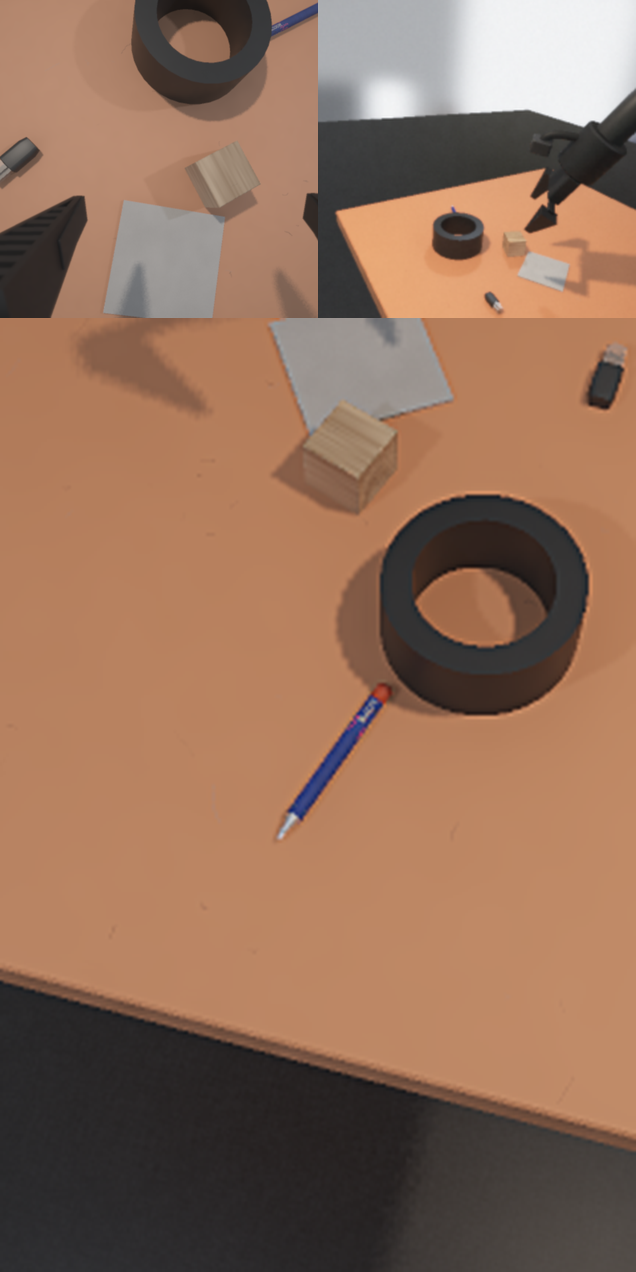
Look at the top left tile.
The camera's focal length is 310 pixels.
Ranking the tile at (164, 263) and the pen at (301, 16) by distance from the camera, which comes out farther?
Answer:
pen
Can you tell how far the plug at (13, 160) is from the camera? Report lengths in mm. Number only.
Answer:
233
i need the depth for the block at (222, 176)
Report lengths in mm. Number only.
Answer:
228
